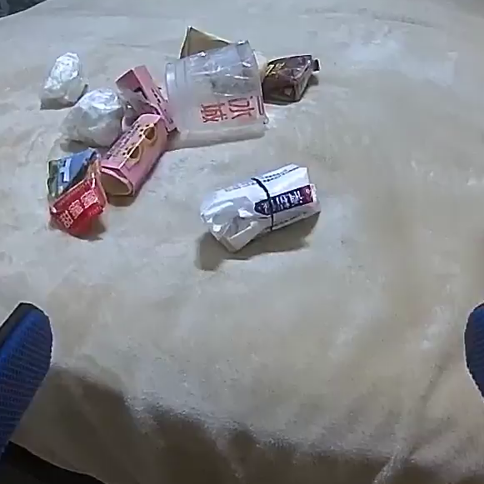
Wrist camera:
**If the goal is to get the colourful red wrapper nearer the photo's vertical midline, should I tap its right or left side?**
left

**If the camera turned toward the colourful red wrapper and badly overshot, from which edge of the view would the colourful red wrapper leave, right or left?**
right

